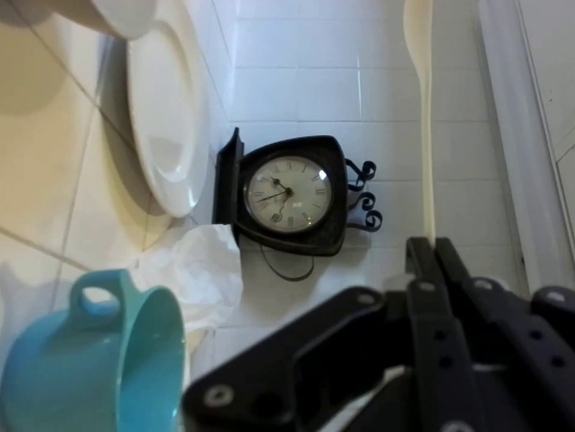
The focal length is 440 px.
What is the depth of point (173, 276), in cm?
39.6
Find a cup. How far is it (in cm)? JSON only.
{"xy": [68, 372], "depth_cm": 20.5}
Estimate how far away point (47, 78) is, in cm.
25.5
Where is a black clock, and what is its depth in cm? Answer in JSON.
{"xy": [290, 195], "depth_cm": 66.9}
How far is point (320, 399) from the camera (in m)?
0.103
